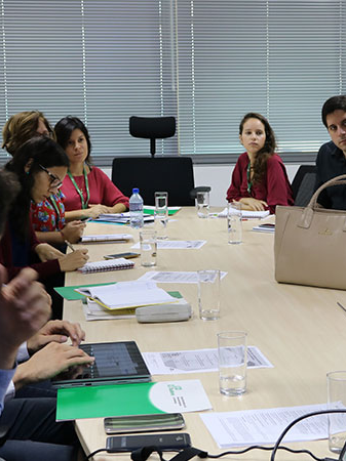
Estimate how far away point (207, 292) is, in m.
2.301
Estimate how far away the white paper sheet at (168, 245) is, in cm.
364.8
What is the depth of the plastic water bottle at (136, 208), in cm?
428.9
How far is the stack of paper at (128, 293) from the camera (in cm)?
247.3
